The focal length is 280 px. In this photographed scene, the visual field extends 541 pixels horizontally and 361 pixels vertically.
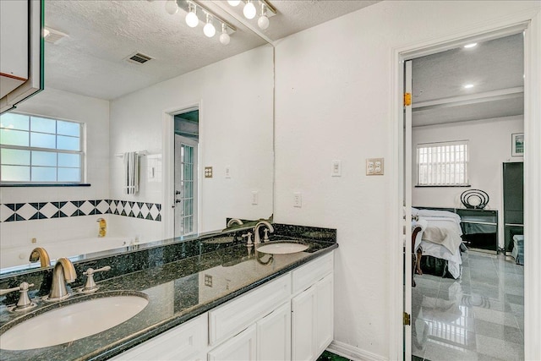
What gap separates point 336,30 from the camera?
2.14 metres

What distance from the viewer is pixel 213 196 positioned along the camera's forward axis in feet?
6.95

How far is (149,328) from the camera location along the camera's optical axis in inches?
34.8

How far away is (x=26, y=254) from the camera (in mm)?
1139

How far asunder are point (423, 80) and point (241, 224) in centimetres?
309

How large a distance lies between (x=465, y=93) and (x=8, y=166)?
205 inches

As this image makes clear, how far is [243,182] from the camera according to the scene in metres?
2.38

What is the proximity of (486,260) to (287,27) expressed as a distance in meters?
5.15

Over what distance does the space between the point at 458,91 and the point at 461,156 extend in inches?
101

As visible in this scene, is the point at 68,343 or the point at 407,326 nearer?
the point at 68,343

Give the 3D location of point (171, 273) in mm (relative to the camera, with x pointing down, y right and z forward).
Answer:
(472, -504, 1426)

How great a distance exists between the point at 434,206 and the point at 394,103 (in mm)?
5483

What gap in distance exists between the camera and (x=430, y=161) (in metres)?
6.54

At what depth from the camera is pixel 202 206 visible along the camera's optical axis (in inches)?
79.1

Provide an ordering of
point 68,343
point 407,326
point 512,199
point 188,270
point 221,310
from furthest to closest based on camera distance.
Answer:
point 512,199, point 407,326, point 188,270, point 221,310, point 68,343

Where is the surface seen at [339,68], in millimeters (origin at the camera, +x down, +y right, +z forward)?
(-849, 520, 2121)

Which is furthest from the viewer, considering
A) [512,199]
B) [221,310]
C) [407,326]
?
[512,199]

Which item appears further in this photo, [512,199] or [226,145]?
[512,199]

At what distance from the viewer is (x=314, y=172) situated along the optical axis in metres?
2.24

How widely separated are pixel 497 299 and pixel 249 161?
315 cm

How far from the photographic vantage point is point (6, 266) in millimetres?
1080

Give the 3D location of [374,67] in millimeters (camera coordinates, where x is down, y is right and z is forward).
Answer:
(-798, 729, 1979)

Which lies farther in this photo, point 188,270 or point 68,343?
point 188,270
